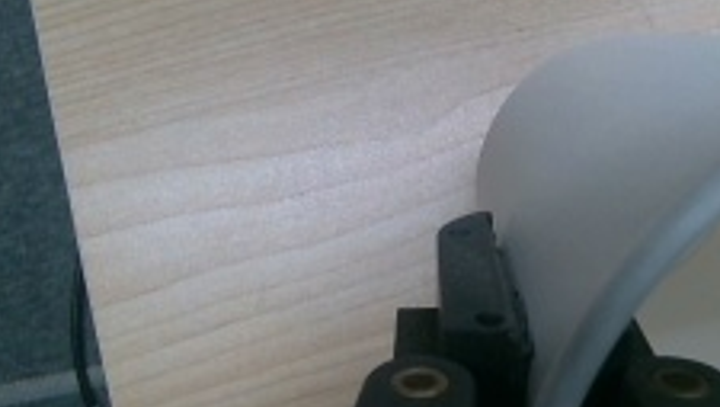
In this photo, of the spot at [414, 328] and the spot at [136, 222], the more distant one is the spot at [136, 222].
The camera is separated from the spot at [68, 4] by 0.21 metres.
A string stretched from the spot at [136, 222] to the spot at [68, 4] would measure 0.07 metres.
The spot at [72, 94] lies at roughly 0.20 metres from the camera.
